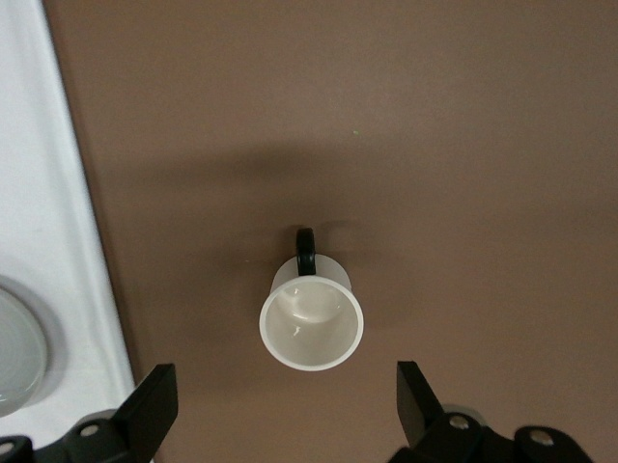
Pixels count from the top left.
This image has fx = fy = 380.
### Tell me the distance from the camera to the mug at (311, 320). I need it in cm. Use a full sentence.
The camera is separated from the mug at (311, 320) by 42.9 cm.

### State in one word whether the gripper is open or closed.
Open

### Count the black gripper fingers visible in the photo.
There are two black gripper fingers.

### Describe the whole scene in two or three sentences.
A white mug with a black handle sits on a brown surface, with its open end facing the camera. Along the left side is a white area with a pale round object on it, partly cut off by the edge of the photo. Two black gripper fingers reach in from the bottom.

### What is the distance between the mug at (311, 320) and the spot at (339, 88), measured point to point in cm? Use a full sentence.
The mug at (311, 320) and the spot at (339, 88) sit about 25.3 cm from each other.

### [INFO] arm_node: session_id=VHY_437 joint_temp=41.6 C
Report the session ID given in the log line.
VHY_437

